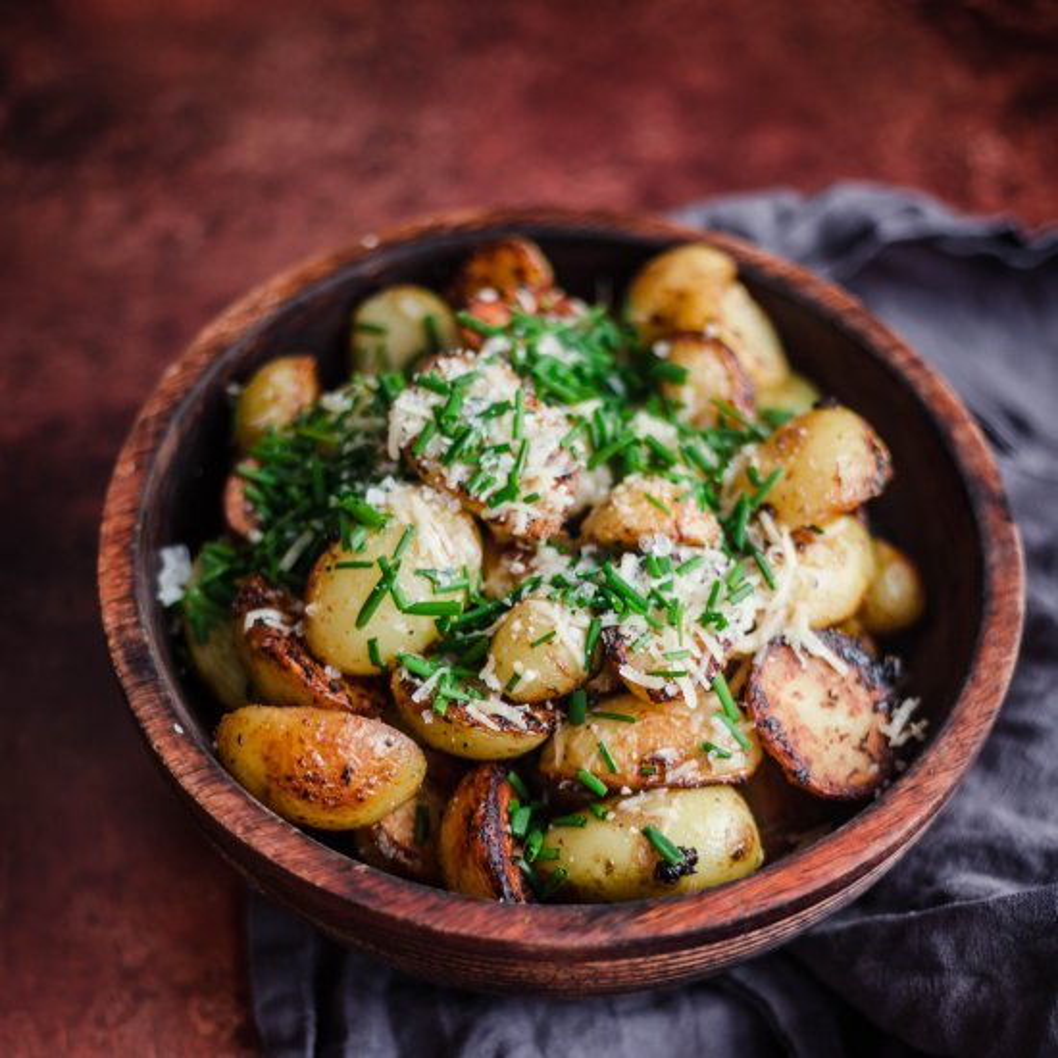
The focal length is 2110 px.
depth from camera for the pile of potatoes
Roughly is fine. I'd estimate 49 cm.
Camera distance of the golden crispy potato located at (641, 862)? Roughly is fine. Roughly 49 cm.
Report the depth value at the spot at pixel (570, 614). Roughly is fine. Depth: 49 cm.
From the camera, how far is the spot at pixel (345, 516)? Roughly is fine. Maybe 51 cm.
I want to know how far the spot at pixel (154, 906) is from the camera. Roughly is fine. That's 57 cm.
From the camera, how far is the spot at pixel (170, 433)? Roughly is fine. Roughly 55 cm.
Next, the distance between the golden crispy potato located at (641, 862) and the pile of potatoes located at (654, 741). Roughly is fine. Around 3 cm, point to point.
